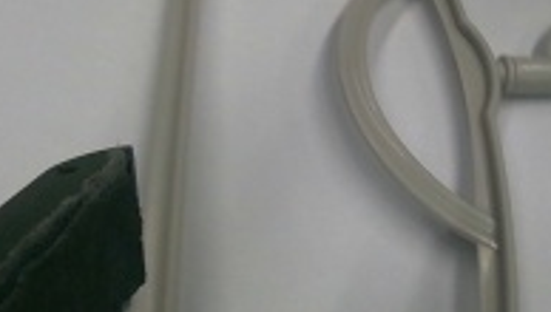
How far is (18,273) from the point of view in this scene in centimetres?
6.9

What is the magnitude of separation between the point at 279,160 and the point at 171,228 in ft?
0.125

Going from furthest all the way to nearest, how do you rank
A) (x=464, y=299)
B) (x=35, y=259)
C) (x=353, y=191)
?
(x=353, y=191) > (x=464, y=299) > (x=35, y=259)

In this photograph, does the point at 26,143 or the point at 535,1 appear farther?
the point at 535,1

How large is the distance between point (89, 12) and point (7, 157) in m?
0.064

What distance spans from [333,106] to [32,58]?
0.104m

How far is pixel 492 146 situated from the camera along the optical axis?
0.188m

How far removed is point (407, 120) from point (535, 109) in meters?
0.045

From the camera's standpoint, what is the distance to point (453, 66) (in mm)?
213

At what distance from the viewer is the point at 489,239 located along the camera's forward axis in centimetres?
17.3

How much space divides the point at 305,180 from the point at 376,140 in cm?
2.7

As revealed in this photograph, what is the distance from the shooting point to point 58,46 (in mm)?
223

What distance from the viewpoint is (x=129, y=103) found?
0.682 feet

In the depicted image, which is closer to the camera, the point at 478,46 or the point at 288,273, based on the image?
the point at 288,273

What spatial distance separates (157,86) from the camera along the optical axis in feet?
0.694

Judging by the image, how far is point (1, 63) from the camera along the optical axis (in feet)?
0.720

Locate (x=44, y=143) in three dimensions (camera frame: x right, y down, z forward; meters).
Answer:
(-0.070, -0.004, 0.200)

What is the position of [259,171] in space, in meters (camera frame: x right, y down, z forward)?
(-0.004, 0.005, 0.191)

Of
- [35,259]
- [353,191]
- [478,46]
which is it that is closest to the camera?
[35,259]

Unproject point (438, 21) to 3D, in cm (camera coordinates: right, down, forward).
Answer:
(6.2, -5.1, 22.6)

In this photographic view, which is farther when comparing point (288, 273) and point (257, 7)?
point (257, 7)

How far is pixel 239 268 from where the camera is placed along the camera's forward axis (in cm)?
17.4

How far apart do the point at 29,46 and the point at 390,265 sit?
144 mm
